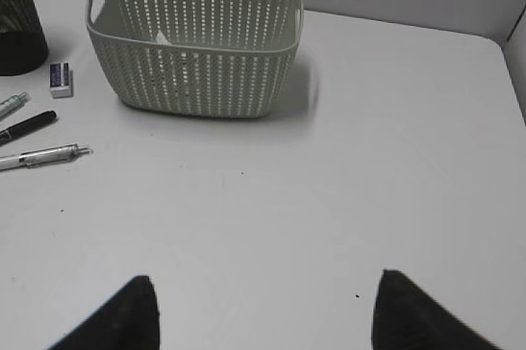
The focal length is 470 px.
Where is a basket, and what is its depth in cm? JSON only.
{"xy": [196, 57], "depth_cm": 43.3}
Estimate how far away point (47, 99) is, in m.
0.498
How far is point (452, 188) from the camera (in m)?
0.468
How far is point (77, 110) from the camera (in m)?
0.492
